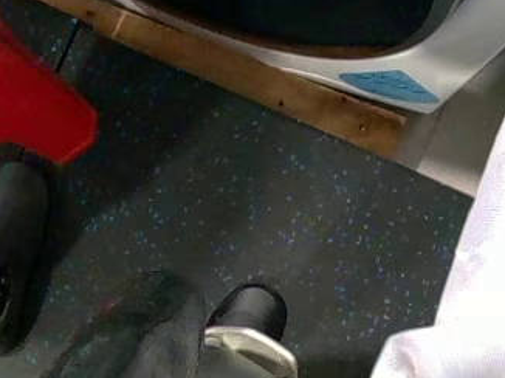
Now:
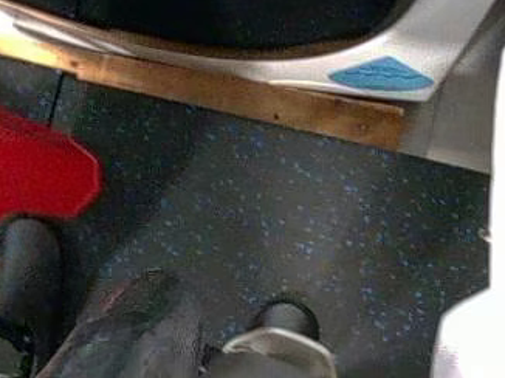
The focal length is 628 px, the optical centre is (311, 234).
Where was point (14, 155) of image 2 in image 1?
[18, 102]
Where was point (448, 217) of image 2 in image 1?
[429, 232]
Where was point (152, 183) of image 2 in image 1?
[149, 149]
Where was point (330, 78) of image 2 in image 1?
[340, 77]
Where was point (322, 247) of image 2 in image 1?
[304, 239]
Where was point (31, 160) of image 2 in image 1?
[34, 109]
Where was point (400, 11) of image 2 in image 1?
[417, 36]
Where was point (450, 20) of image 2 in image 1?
[466, 49]
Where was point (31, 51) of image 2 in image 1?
out of view
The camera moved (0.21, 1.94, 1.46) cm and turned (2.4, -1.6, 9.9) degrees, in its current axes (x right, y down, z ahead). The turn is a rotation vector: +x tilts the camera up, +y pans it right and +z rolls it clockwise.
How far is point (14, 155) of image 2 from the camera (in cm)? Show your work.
Match in image 1: (18, 102)
Lens distortion: small
Corrected for the turn = (18, 102) rotated by (-2.4, 1.6, -9.9) degrees = (25, 180)
Parallax in y = 180 - 155 = 25 px
Pixels from centre = 180 - 234 = -54 px
Depth = (focal length * move down - pixels from centre * move ahead) / parallax = (628 * 1.94 - (-54) * 1.46) / 25 = (1218.32 - (-78.84)) / 25 = 1297.16 / 25 = 51.9 cm
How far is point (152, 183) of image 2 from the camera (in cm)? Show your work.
Match in image 1: (149, 149)
Lens distortion: small
Corrected for the turn = (149, 149) rotated by (-2.4, 1.6, -9.9) degrees = (158, 203)
Parallax in y = 203 - 183 = 20 px
Pixels from centre = 203 - 234 = -31 px
Depth = (focal length * move down - pixels from centre * move ahead) / parallax = (628 * 1.94 - (-31) * 1.46) / 20 = (1218.32 - (-45.26)) / 20 = 1263.58 / 20 = 63.2 cm
